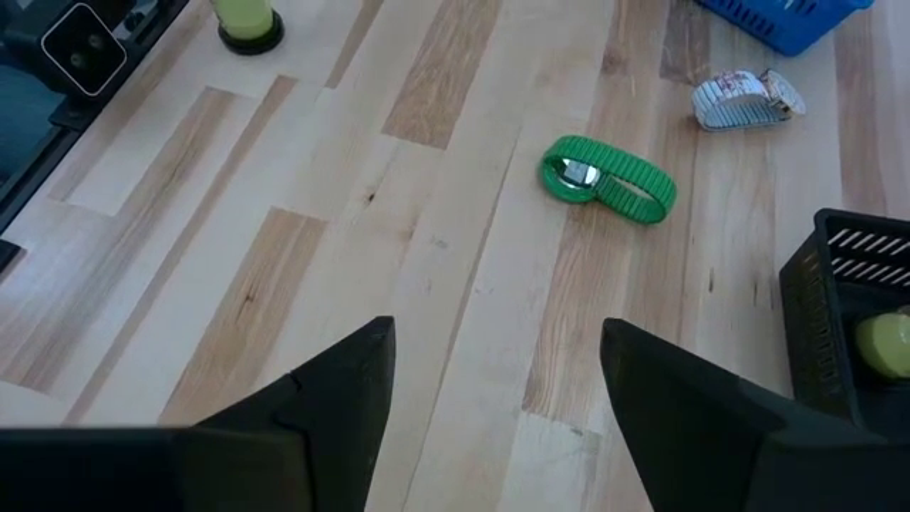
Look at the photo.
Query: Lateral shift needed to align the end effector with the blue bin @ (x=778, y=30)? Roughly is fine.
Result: right: 234 mm
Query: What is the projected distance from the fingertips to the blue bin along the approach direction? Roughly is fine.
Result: 290 mm
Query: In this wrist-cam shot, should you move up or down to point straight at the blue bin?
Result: up
